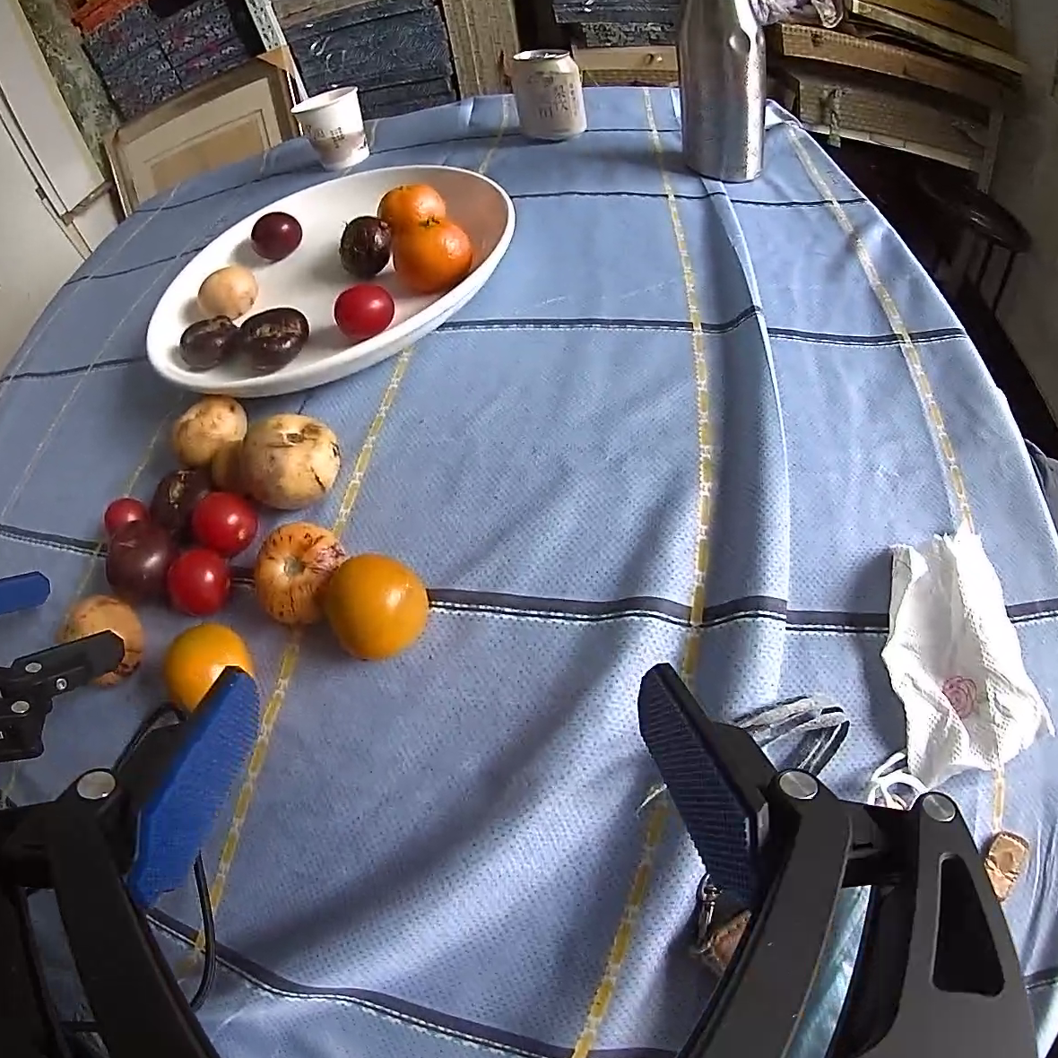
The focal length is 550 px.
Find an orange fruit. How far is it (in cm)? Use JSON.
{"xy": [375, 599], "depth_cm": 18.6}
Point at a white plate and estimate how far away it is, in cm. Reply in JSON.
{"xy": [310, 279], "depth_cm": 35.3}
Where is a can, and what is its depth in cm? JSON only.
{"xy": [544, 76], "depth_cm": 36.8}
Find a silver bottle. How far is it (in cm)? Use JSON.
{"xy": [724, 108], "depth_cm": 29.5}
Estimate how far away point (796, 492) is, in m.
0.202
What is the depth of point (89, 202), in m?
1.176
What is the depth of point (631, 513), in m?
0.216
